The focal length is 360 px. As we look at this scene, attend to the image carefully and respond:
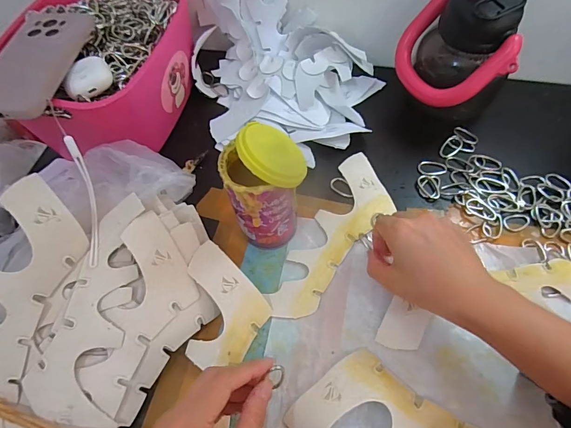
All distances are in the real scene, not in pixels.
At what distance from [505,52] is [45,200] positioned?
1.562ft

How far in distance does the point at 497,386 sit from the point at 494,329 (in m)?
0.099

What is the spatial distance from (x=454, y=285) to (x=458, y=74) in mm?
283

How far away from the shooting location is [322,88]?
49.0 centimetres

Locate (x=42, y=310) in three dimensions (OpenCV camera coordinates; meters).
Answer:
(-0.219, 0.087, 0.325)

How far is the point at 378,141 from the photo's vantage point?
48.0 cm

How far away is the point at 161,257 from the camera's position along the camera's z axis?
0.342m

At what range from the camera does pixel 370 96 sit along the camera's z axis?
0.511 m

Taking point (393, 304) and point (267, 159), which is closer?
point (267, 159)

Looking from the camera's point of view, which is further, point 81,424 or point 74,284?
point 74,284

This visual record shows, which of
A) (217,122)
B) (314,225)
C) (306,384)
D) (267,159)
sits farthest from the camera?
(217,122)

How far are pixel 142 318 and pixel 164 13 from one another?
364 mm

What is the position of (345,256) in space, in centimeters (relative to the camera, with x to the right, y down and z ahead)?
(6.5, 4.5, 38.7)

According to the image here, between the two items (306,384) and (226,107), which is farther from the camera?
(226,107)

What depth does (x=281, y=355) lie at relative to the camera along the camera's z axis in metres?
0.346

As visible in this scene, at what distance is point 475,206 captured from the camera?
0.409 meters

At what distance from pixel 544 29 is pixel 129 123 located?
0.533 metres

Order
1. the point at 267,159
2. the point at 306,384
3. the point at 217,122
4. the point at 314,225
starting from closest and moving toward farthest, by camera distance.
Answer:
the point at 267,159 → the point at 306,384 → the point at 314,225 → the point at 217,122

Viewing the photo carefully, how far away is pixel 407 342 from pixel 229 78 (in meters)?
0.416

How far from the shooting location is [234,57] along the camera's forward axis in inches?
21.27

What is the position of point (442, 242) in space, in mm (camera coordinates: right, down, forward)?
(129, 23, 296)

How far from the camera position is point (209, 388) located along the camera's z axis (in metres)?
0.250

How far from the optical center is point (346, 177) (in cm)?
44.1
